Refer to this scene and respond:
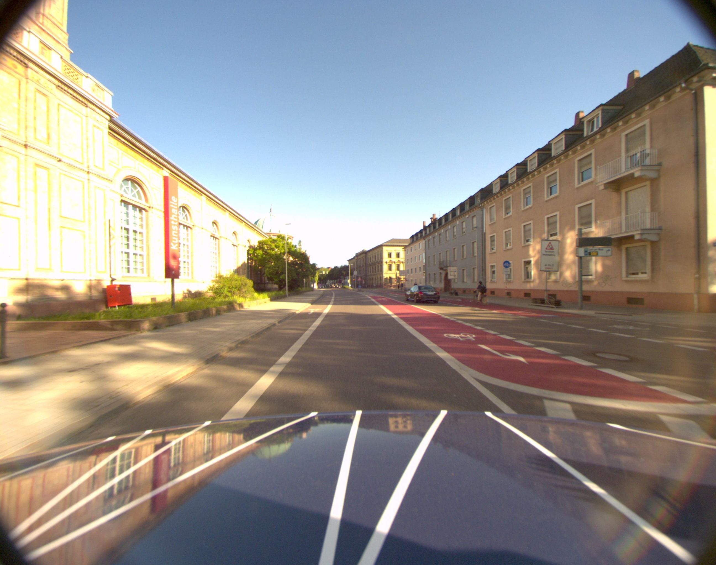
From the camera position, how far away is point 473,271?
1313 inches

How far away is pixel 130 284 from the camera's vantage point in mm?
14104

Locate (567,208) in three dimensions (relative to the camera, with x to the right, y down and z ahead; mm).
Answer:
(15760, -5811, 19049)

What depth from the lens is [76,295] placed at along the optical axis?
412 inches

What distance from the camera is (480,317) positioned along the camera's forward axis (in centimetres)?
1155

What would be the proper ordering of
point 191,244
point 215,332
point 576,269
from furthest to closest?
point 191,244
point 576,269
point 215,332

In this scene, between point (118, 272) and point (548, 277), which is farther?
point (548, 277)

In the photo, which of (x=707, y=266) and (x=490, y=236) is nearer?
(x=707, y=266)

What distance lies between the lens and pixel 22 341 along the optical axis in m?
6.85

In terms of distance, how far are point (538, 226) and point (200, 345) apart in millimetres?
26106

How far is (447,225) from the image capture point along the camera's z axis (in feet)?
134

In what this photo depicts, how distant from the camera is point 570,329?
8525mm

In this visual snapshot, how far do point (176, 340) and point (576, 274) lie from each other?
2411 centimetres

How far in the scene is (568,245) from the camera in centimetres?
1908

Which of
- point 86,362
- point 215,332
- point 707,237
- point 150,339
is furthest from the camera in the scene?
point 707,237

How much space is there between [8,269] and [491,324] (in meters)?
17.0

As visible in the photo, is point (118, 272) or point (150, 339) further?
point (118, 272)

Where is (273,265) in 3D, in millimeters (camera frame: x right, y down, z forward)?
(-10986, -2583, 32168)

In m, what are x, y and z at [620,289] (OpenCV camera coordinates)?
(16.10, 0.28, 15.50)

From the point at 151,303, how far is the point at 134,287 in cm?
134

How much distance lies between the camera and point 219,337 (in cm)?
791

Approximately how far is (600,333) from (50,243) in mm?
19651

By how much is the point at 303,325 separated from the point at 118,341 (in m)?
5.56
